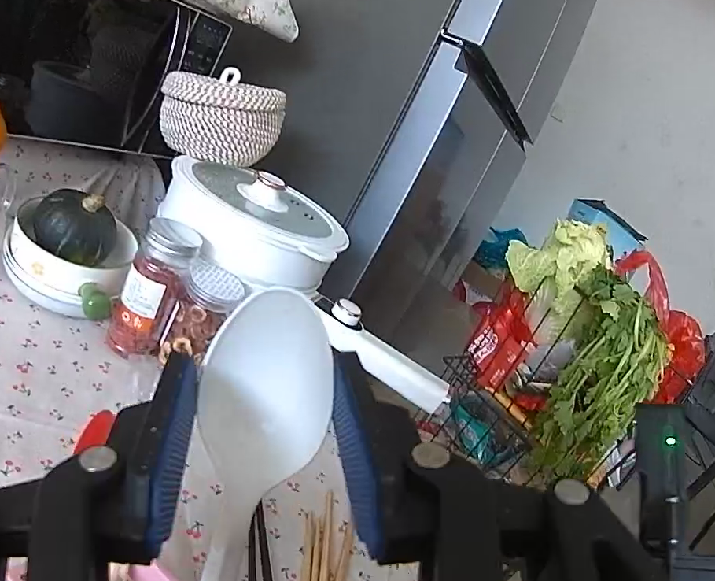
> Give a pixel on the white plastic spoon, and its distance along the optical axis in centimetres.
263,403, 14.6 centimeters
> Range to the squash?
43.6 centimeters.
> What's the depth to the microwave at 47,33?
43.0 centimeters.
